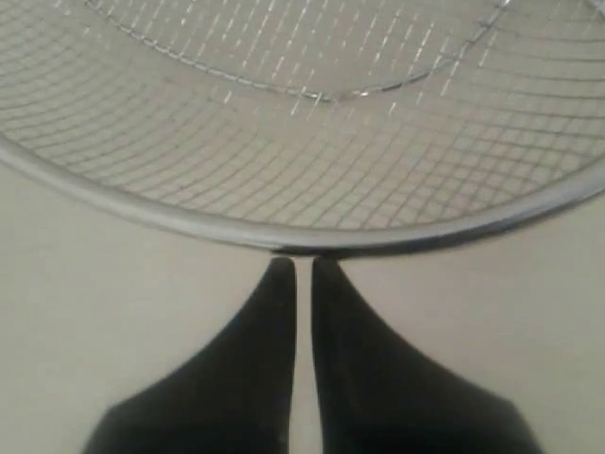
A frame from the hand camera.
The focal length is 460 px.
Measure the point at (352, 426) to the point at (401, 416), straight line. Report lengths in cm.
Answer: Estimated: 0.7 centimetres.
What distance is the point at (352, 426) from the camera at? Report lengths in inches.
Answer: About 2.2 inches from the camera.
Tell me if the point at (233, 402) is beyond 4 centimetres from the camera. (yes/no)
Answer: Yes
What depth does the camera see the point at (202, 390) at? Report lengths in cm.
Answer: About 6.3 centimetres.
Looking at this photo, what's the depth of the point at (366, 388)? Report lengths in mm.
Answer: Close to 66 millimetres.
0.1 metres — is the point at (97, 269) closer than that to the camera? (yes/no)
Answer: No
